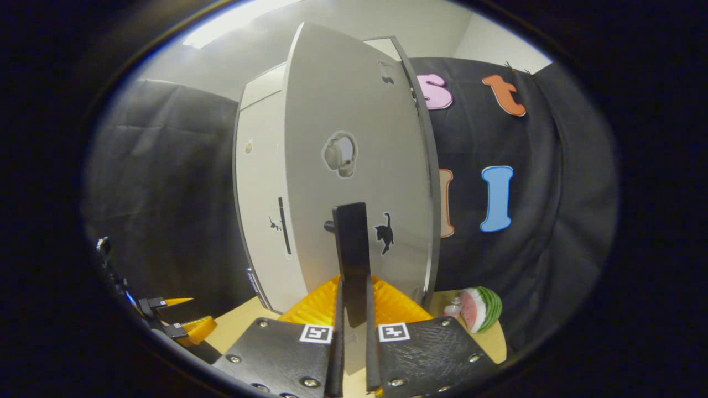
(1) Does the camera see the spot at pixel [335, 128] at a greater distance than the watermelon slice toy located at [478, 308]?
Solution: No.
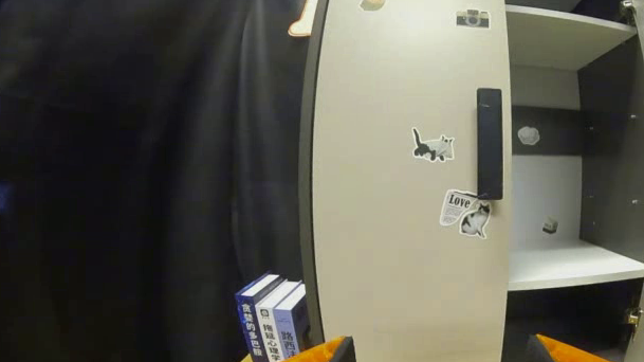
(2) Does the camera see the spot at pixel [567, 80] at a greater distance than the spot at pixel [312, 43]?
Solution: Yes.
